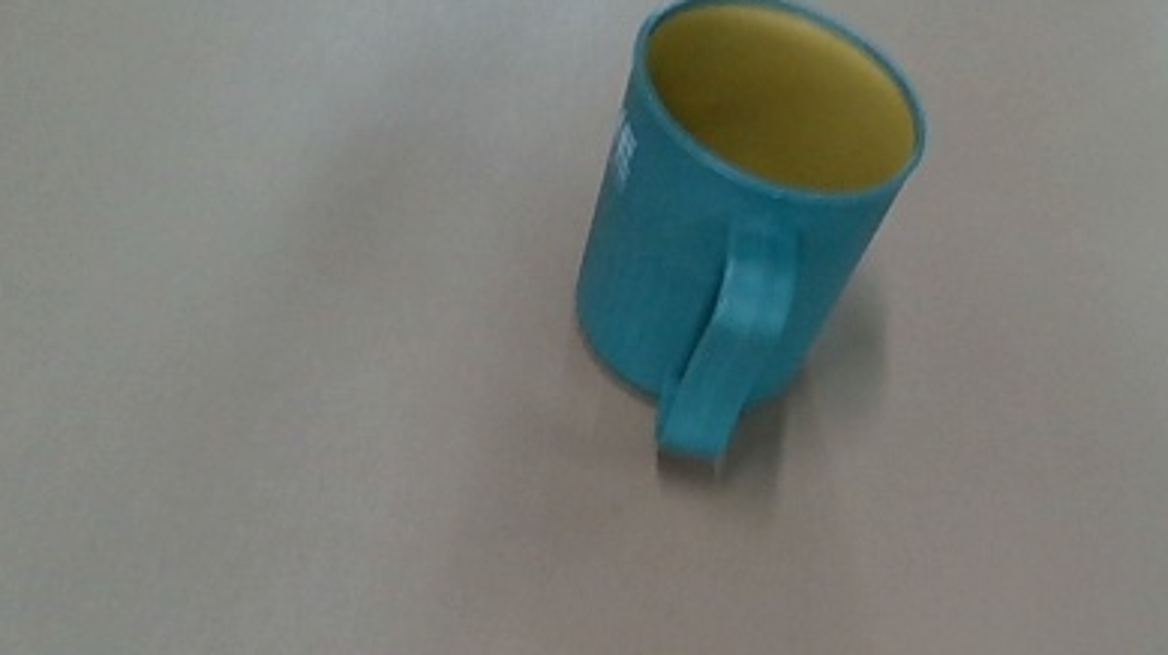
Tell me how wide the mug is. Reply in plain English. Somewhere near 7.2 centimeters.
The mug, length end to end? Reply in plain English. around 11.9 centimeters
